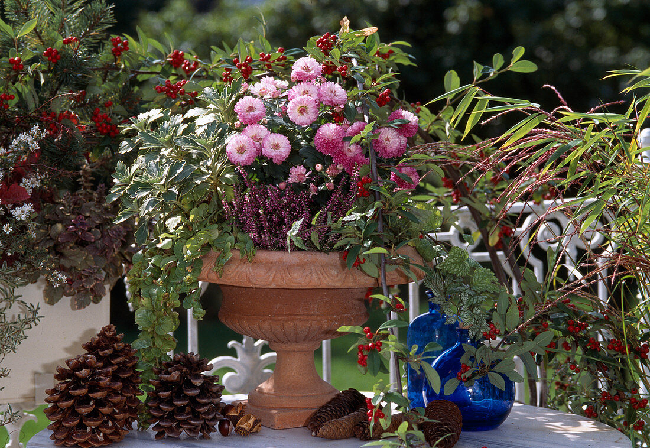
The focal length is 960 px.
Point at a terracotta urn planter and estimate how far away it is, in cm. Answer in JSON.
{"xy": [291, 320], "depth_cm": 141.5}
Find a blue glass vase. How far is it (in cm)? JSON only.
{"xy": [423, 337], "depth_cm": 153.3}
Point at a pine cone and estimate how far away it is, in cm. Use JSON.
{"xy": [124, 369], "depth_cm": 136.6}
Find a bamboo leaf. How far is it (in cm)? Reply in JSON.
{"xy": [523, 128], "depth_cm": 136.2}
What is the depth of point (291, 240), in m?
1.37
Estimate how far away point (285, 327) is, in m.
1.42
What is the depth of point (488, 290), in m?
1.39
